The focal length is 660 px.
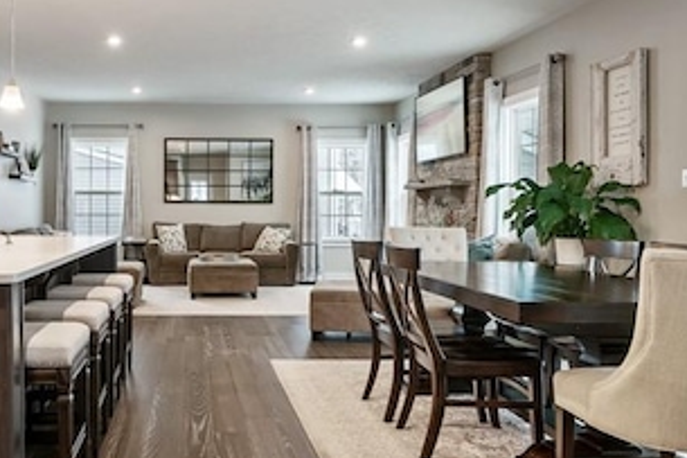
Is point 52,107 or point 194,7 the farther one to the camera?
point 52,107

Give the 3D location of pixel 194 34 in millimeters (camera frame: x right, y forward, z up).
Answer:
(-1376, 5902, 1787)

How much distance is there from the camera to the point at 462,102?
24.4 ft

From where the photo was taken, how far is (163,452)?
2795mm

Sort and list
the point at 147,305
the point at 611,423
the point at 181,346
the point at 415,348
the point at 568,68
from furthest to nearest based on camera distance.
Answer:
the point at 147,305
the point at 568,68
the point at 181,346
the point at 415,348
the point at 611,423

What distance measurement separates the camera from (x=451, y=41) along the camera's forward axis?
6704mm

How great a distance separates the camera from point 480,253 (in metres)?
6.06

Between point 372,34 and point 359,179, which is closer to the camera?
point 372,34

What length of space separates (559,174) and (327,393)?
7.78ft

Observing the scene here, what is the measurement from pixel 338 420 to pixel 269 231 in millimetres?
6320

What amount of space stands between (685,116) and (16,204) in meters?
6.71

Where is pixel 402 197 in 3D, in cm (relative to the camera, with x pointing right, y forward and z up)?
(77, 1016, 47)

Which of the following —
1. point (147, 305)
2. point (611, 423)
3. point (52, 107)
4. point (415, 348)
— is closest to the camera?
point (611, 423)

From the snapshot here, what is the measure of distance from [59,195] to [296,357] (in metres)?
5.99

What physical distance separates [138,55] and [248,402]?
434 centimetres

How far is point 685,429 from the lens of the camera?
2184 millimetres

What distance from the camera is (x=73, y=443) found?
218 cm

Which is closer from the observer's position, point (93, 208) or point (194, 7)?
point (194, 7)

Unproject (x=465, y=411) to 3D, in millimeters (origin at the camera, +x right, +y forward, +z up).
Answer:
(604, 3770, -968)

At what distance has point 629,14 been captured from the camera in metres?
5.13

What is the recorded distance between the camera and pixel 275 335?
5.65 meters

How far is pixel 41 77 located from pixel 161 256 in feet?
9.17

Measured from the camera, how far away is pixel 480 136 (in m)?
7.15
